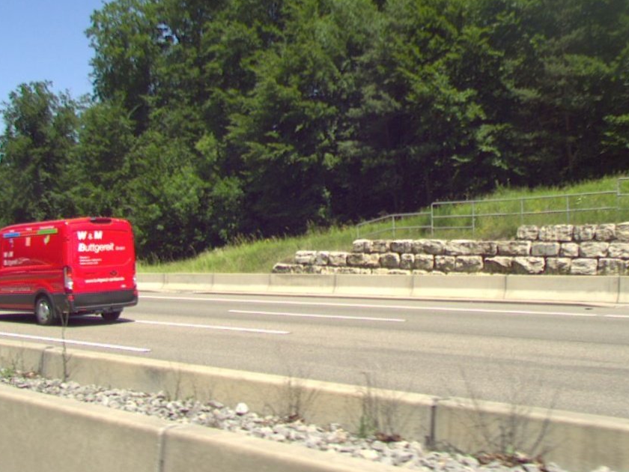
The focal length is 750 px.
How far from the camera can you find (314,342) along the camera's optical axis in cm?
1361

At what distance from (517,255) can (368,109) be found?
1490cm

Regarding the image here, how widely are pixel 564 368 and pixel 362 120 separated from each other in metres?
32.9

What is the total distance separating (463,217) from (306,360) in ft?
66.2

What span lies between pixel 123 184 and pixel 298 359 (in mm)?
54493

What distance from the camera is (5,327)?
17.8 meters

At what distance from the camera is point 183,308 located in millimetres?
15442

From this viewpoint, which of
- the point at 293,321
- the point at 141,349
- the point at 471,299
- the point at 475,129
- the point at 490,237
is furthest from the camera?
the point at 475,129

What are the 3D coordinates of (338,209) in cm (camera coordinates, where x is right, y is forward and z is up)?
(134, 4386, 151)

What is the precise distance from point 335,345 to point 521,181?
2882 centimetres

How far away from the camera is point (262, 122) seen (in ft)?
144

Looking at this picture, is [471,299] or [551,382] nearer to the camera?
[551,382]

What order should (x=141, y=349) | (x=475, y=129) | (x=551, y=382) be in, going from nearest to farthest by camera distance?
(x=551, y=382)
(x=141, y=349)
(x=475, y=129)

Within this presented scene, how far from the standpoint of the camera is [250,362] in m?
10.8

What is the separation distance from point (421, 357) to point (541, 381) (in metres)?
2.36

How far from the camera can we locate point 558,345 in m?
12.6

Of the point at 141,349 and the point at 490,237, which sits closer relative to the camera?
the point at 141,349

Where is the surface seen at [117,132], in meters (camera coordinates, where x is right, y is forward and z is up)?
(-16.44, 62.01, 8.40)

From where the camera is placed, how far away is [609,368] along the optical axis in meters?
9.91

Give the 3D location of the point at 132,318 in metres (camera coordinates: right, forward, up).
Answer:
(-3.75, 15.16, -1.63)

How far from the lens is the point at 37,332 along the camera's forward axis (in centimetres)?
1642

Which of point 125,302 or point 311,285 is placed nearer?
point 125,302

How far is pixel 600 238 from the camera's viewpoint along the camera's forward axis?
85.4ft
